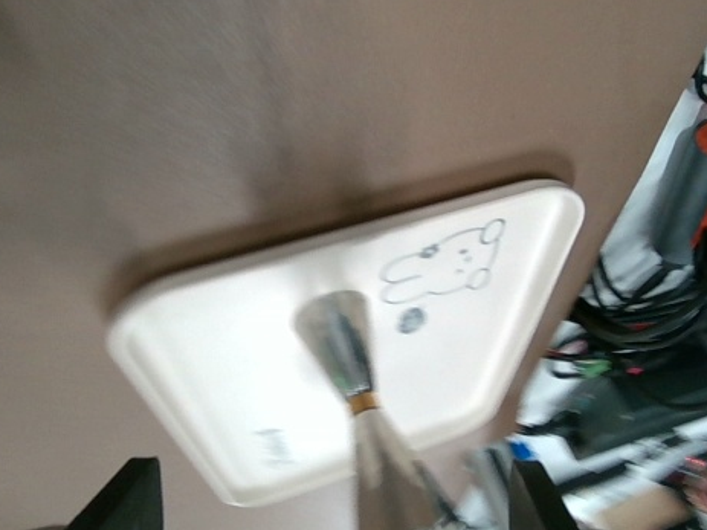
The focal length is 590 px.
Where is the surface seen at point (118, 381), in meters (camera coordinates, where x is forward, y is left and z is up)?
(0.290, 0.114, -0.056)

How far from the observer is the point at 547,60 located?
21.1 cm

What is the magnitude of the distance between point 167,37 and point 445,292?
0.670 feet

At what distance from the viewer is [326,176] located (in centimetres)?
22.3

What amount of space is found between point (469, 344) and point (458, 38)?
239 millimetres

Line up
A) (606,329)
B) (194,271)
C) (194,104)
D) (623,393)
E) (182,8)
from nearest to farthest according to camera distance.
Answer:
(182,8)
(194,104)
(194,271)
(606,329)
(623,393)

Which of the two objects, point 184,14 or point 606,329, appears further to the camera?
point 606,329

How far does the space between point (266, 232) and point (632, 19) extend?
0.158 meters

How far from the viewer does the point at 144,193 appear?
0.201 m

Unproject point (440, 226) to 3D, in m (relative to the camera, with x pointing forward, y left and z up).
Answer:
(0.269, -0.040, 0.017)

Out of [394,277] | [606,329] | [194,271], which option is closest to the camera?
[194,271]

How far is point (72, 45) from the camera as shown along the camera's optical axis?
15.5 cm

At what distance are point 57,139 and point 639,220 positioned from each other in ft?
1.015

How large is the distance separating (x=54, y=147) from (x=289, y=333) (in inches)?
6.08

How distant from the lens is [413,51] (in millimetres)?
190

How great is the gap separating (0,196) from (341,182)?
4.46 inches

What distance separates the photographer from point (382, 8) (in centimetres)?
17.4

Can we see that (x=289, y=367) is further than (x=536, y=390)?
No

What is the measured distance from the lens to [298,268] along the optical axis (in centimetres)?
25.9

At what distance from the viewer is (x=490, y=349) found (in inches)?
16.11

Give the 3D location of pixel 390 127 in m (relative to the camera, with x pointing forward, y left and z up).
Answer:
(0.214, -0.013, 0.050)

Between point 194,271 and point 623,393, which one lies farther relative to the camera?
point 623,393

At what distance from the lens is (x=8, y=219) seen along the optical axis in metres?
0.192
